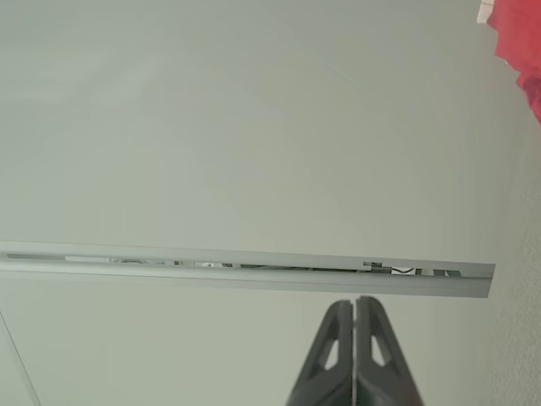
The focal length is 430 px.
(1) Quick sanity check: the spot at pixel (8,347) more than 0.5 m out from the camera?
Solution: yes
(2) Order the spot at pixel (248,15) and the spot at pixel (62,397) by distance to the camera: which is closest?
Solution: The spot at pixel (248,15) is nearer the lens.
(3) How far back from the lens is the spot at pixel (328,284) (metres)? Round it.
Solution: Depth: 0.76 m.
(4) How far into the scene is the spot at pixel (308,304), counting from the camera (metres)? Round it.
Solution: Its depth is about 0.78 m.
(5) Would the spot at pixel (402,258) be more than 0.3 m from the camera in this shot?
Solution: yes
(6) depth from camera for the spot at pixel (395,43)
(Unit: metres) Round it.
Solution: The camera is 0.59 m from the spot at pixel (395,43).
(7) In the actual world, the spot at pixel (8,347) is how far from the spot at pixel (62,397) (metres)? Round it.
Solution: Estimated: 0.16 m.
